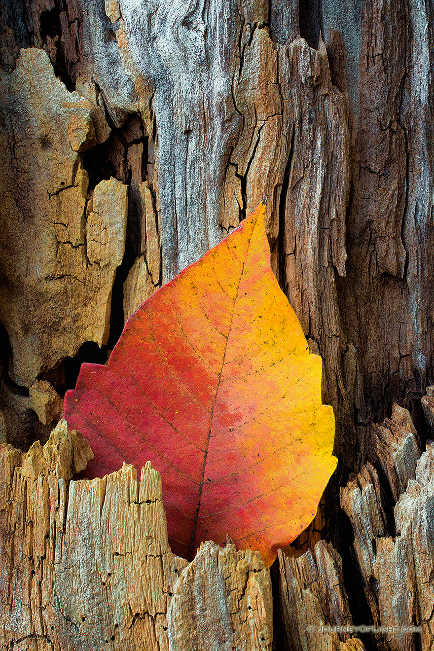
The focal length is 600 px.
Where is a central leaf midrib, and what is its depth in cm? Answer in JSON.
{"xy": [214, 403], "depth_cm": 14.7}
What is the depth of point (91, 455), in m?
0.145
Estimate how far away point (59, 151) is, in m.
0.178
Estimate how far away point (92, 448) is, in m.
0.149
